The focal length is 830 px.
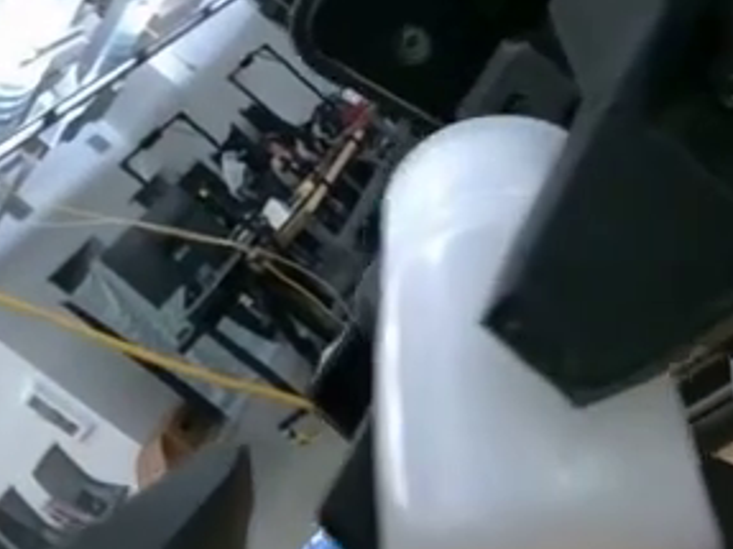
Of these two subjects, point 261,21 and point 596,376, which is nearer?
point 596,376

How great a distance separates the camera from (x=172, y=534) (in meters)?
0.075

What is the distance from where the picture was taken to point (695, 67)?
103 mm

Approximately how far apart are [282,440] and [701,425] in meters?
4.572

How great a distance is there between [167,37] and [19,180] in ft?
4.412

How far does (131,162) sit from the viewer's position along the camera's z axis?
210.54 inches

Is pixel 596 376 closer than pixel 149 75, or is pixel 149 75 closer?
pixel 596 376

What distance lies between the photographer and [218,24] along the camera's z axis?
5641 mm

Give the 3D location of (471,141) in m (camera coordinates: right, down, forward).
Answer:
(0.013, -0.017, 0.105)

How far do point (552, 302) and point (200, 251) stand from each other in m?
4.512

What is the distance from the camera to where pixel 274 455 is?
487.8cm

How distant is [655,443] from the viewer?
8.3 cm

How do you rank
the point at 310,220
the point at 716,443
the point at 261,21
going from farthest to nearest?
the point at 261,21 → the point at 310,220 → the point at 716,443

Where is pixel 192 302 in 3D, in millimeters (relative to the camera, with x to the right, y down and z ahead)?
(-930, 155, 4427)

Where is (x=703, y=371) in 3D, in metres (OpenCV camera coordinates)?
(0.217, 0.063, 0.529)

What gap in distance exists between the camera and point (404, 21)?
176mm

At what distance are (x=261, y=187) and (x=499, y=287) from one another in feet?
16.555

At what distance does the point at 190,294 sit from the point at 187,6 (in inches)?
88.75

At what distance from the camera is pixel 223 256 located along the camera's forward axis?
14.838 ft

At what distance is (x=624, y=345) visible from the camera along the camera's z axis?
0.257ft

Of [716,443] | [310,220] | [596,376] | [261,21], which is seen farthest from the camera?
[261,21]

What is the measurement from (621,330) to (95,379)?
6.130m

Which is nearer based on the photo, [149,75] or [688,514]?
[688,514]
